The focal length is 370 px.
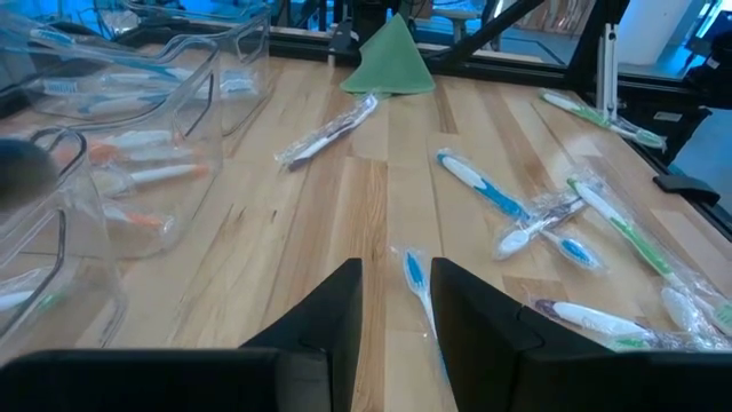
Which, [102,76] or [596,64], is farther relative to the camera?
[596,64]

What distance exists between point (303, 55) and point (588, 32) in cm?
45.5

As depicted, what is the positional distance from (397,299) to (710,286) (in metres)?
0.25

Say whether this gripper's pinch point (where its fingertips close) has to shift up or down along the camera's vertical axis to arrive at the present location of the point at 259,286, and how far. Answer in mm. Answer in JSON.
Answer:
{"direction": "down", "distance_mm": 33}

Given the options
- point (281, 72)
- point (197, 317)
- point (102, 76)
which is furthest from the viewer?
point (281, 72)

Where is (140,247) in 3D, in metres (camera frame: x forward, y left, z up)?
(0.263, 0.163, -0.027)

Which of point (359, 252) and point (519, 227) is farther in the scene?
point (519, 227)

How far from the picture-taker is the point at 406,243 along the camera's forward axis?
29.8 cm

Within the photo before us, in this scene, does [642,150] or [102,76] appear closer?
[102,76]

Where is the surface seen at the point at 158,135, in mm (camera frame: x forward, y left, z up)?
(332, 190, 67)

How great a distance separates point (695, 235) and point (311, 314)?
418 mm

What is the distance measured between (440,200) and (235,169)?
0.647 ft

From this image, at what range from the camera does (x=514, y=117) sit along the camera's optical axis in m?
0.51

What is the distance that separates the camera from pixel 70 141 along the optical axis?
17.5cm

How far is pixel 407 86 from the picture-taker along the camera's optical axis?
0.53m

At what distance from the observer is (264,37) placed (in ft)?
1.46

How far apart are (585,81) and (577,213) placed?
14.51 inches

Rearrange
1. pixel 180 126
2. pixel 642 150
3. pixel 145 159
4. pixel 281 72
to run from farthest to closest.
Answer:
pixel 281 72 > pixel 642 150 > pixel 145 159 > pixel 180 126

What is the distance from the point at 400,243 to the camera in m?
0.30

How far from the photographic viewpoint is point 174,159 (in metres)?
0.34

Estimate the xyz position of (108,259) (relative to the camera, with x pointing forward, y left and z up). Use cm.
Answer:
(25.4, 18.0, -3.5)

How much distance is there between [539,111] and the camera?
1.766ft

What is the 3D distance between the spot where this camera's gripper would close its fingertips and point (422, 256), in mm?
182

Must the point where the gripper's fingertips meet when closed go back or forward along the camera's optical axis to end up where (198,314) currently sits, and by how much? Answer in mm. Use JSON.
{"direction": "forward", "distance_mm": 120}

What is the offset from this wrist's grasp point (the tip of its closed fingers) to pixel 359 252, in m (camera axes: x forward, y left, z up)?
(0.175, 0.017, -0.014)

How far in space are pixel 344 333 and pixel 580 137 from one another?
518 millimetres

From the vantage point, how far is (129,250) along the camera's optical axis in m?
0.26
